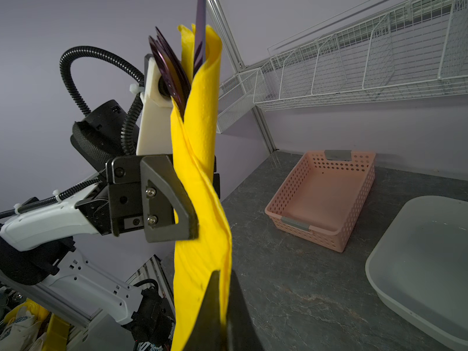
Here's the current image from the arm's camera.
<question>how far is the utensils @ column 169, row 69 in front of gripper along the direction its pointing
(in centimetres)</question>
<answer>7.9 centimetres</answer>
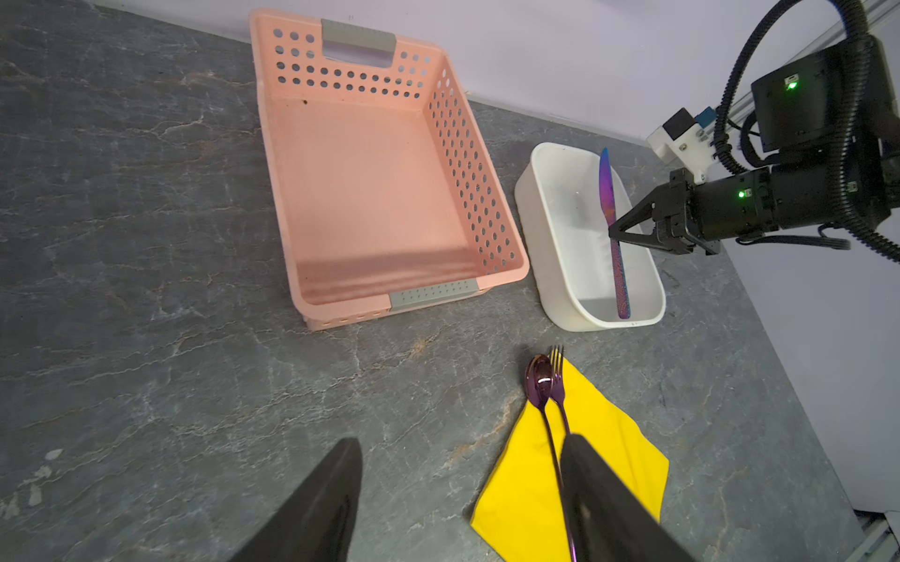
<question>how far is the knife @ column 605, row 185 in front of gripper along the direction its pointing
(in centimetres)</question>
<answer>36.1 centimetres</answer>
